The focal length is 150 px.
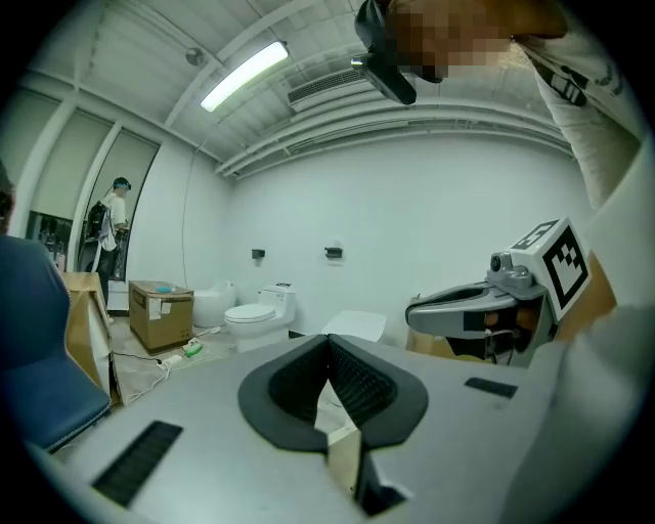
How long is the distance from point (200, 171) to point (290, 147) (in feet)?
5.774

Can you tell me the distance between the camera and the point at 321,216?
1.913 m

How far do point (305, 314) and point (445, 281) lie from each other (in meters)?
1.598

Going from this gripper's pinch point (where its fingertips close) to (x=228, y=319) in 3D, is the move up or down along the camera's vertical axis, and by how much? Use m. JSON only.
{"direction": "down", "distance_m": 0.440}

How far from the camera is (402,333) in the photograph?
140.4 centimetres

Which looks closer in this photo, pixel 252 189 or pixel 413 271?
pixel 413 271

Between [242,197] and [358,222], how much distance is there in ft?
7.631

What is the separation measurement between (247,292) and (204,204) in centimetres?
181.3

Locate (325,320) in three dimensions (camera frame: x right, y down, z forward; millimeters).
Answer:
(-22, 710, 1737)

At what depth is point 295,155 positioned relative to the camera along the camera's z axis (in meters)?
2.164

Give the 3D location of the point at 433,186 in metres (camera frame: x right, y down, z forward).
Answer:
(1.160, -0.806, 1.426)

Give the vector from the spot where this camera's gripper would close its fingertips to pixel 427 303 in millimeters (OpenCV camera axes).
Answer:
(112, -1, 56)

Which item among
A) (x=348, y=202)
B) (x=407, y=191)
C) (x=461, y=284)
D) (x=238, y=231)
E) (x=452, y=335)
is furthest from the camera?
(x=238, y=231)

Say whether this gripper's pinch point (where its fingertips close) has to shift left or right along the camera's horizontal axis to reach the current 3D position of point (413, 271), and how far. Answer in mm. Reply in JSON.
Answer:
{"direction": "right", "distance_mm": 854}

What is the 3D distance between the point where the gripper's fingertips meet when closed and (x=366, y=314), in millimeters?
1373

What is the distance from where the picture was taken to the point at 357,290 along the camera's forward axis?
164.1cm

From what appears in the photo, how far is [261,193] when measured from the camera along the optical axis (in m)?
2.419

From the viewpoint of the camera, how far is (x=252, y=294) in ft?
7.346

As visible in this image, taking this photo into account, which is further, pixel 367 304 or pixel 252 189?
pixel 252 189

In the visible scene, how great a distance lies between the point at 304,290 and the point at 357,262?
29.02 inches

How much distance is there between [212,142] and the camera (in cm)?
204.7

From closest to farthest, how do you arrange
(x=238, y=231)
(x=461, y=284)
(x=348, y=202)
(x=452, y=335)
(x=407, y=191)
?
1. (x=452, y=335)
2. (x=461, y=284)
3. (x=407, y=191)
4. (x=348, y=202)
5. (x=238, y=231)

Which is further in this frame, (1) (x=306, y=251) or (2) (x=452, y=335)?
(1) (x=306, y=251)

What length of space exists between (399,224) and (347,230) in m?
0.579

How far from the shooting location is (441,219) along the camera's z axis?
4.505 ft

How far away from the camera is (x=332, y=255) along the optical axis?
1.771m

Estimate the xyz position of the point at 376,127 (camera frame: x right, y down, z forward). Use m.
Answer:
(0.646, -1.777, 1.660)
